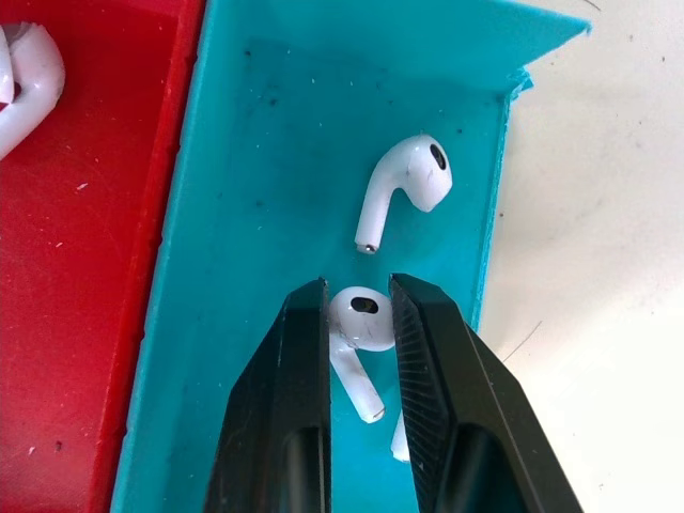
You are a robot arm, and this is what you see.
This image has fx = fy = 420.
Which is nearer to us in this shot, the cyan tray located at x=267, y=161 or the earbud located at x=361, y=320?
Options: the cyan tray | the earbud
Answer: the earbud
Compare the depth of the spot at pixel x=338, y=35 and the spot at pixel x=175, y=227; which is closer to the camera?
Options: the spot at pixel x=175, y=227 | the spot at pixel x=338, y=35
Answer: the spot at pixel x=175, y=227
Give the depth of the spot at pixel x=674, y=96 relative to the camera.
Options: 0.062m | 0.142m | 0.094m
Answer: 0.142m
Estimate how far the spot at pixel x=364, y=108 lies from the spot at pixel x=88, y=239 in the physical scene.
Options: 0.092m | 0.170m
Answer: 0.092m
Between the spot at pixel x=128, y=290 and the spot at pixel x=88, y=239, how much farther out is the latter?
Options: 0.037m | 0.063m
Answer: 0.037m
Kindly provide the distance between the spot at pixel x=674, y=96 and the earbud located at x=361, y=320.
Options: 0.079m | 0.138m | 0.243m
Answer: 0.138m
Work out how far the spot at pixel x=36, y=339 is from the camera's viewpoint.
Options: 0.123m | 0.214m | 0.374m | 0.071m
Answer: 0.123m
